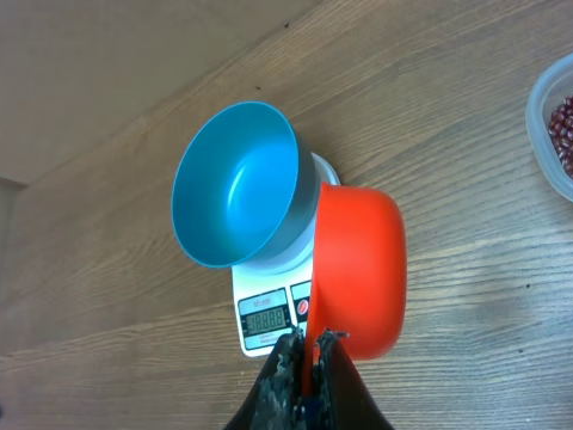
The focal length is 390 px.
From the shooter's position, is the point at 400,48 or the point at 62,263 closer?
the point at 400,48

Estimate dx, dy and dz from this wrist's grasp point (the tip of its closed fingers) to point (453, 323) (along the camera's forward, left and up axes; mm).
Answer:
(228, -136, -59)

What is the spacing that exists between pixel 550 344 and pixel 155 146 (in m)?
0.61

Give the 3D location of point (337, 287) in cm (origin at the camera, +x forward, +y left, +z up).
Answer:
(9.1, -1.2, -1.7)

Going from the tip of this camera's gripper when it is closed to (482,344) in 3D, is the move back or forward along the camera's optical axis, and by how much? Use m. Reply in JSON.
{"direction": "forward", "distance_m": 0.210}

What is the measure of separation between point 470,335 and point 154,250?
1.490 ft

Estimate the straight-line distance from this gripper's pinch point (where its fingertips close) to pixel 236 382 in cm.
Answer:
38.8

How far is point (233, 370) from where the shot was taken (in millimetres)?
451

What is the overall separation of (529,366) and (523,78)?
0.819 feet

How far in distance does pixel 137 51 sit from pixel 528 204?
55.9cm

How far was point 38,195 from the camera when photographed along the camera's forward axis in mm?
900

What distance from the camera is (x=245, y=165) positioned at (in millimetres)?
454

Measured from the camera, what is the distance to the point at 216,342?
0.48 metres

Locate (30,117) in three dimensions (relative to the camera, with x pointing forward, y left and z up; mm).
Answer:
(717, 448, 171)

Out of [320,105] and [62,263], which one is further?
[62,263]

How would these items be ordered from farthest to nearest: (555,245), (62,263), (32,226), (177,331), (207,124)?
(32,226)
(62,263)
(177,331)
(207,124)
(555,245)

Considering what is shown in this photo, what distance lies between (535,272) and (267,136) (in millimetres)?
288

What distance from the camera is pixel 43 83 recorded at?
641 millimetres

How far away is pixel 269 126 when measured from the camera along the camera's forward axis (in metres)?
0.41

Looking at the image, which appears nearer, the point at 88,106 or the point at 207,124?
the point at 207,124

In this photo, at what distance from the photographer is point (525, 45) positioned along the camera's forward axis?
1.120 feet

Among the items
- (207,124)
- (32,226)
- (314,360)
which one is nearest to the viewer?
(314,360)

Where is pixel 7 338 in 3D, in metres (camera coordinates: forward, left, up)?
(0.809, 0.547, -0.244)

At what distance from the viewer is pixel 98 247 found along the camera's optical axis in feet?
2.27

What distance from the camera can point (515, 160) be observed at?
324 millimetres

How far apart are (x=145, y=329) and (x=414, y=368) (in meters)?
0.39

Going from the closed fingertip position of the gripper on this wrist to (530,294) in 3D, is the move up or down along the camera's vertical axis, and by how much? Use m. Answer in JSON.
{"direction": "down", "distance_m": 0.029}
